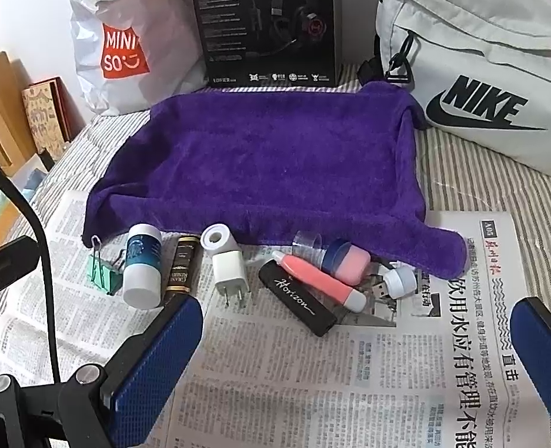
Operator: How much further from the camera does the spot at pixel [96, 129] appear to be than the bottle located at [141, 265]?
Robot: 247 mm
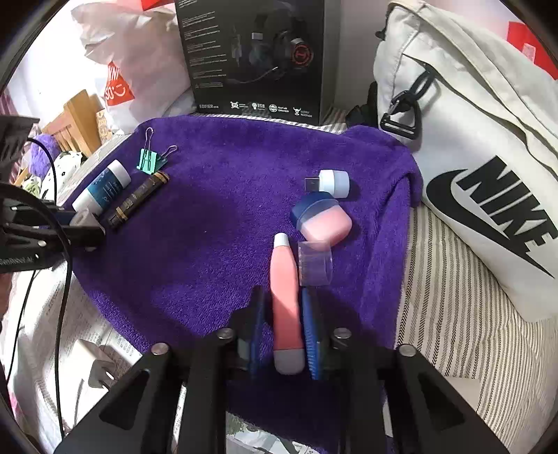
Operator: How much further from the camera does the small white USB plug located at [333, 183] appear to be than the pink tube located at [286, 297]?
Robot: 41 mm
